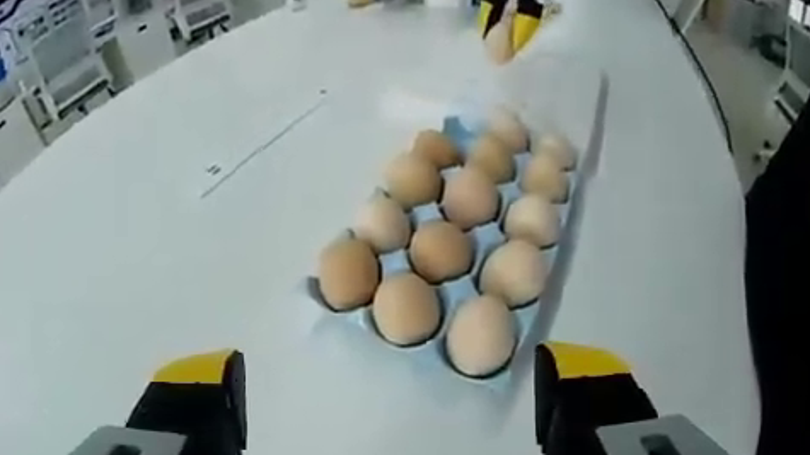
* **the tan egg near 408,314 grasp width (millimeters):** 39
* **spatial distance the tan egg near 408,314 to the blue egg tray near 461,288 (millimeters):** 38
